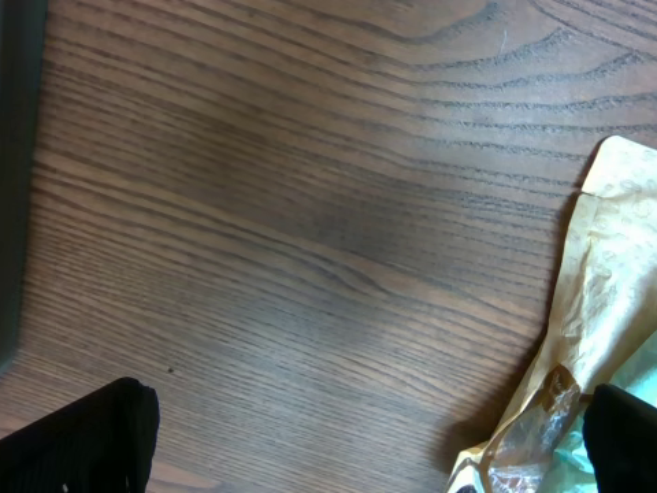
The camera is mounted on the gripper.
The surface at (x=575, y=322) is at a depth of 0.190 m.
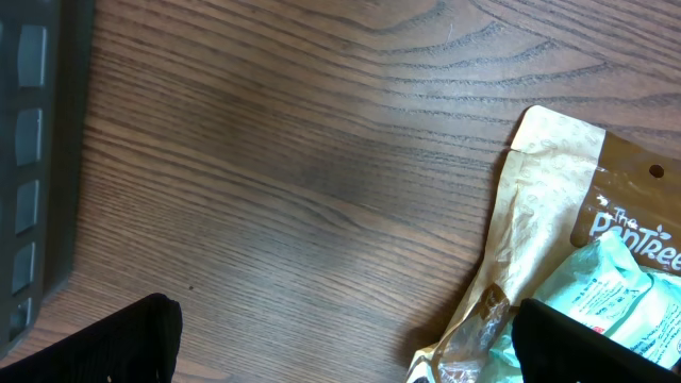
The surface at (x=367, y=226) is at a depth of 0.219 m.
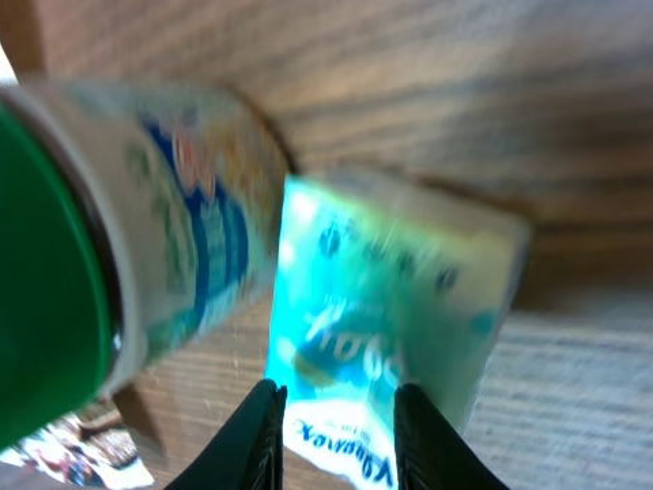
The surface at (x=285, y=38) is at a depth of 0.113 m.
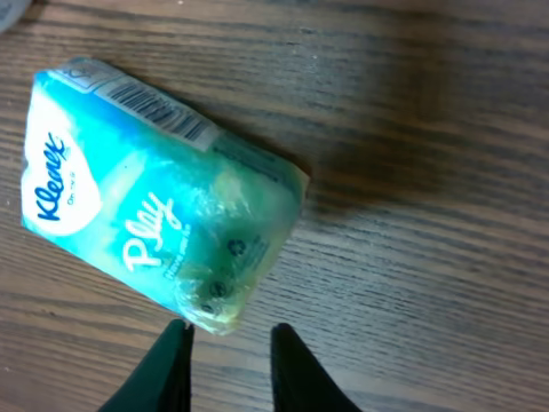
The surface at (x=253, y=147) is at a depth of 0.102 m.
